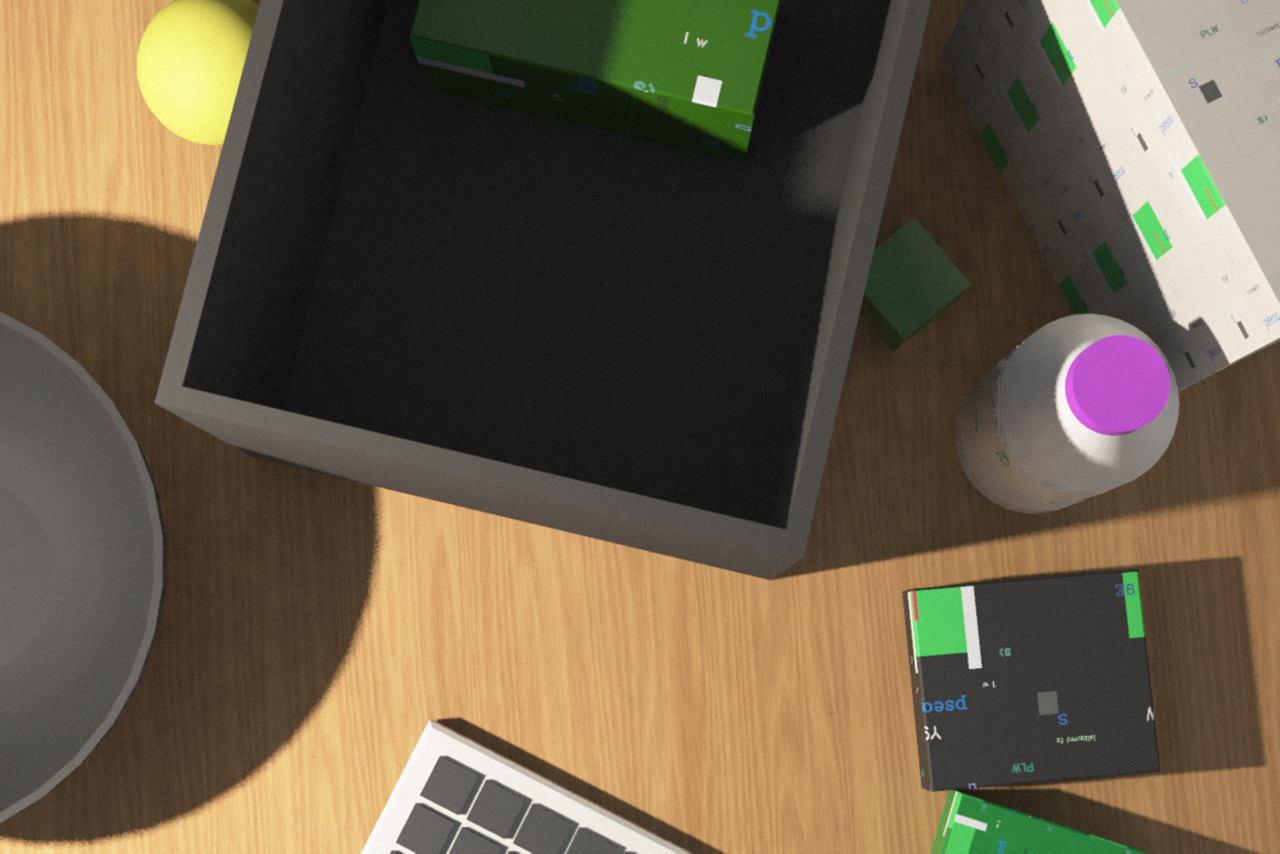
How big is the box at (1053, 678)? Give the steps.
Physical size ≈ 8.5 cm
Edges: (912, 691), (1148, 670)
Apparent size = sqrt((1148 - 912)^2 + (691 - 670)^2) = 237 px
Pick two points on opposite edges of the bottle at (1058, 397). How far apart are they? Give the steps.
Physical size ≈ 5.6 cm
Edges: (1032, 334), (1098, 494)
Apparent size = sqrt((1098 - 1032)^2 + (494 - 334)^2) = 173 px
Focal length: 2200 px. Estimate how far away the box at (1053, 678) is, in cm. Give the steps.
Distance from the camera = focal length * physical size / apparent size = 2200 * 8.5 / 237 = 78.9 cm
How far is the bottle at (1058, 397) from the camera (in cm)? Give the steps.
Distance from the camera = focal length * physical size / apparent size = 2200 * 5.6 / 173 = 71.2 cm
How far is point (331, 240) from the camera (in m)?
0.837
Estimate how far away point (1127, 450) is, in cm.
70.4
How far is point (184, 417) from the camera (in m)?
0.695
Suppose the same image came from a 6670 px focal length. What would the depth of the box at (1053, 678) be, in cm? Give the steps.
Distance from the camera = focal length * physical size / apparent size = 6670 * 8.5 / 237 = 239.2 cm
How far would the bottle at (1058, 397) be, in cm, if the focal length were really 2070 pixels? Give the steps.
Distance from the camera = focal length * physical size / apparent size = 2070 * 5.6 / 173 = 67.0 cm
